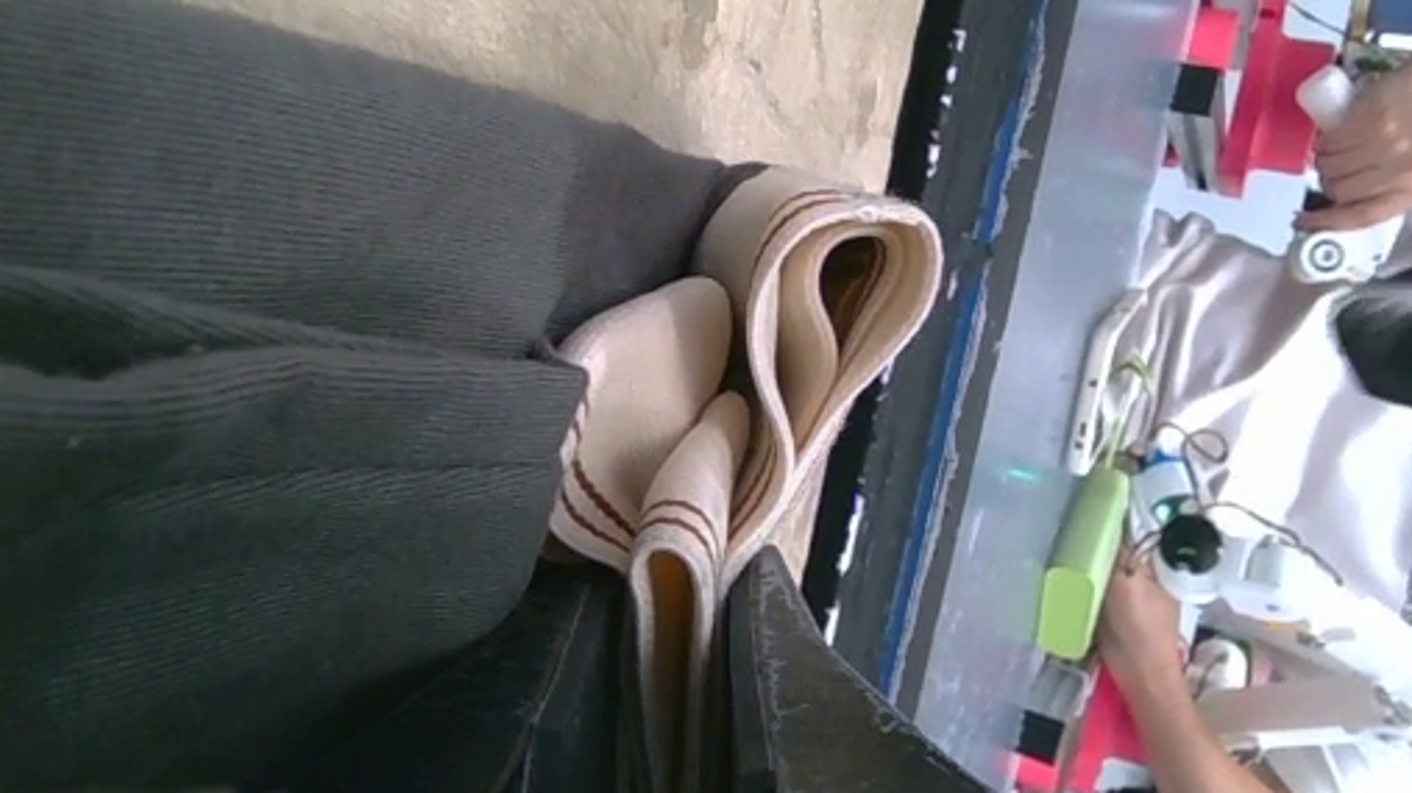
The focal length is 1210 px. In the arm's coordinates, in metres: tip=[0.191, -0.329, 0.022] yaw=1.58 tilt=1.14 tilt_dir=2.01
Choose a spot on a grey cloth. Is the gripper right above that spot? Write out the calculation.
Grey cloth: at (71, 285)
Where the gripper would land: (581, 530)
Offset right in the picture ≈ -0.065 m
Offset up in the picture ≈ 0.061 m
Picture right, in the arm's axes = (cos(yaw), sin(yaw)) = (cos(1.58), sin(1.58)) = (-0.009, 1.000)
Picture up, in the arm's axes = (-sin(yaw), cos(yaw)) = (-1.000, -0.009)
Move = offset right × picture right + offset up × picture up = -0.065 × (-0.009, 1.000) + 0.061 × (-1.000, -0.009) = (-0.060, -0.066) m
Goal = tip + move = (0.191, -0.329) + (-0.060, -0.066) = (0.131, -0.395) m
Length of the move = √((-0.060)² + (-0.066)²) = 0.089 m
Lined up (within 0.02 m)? 0.089 ≥ 0.02, so no
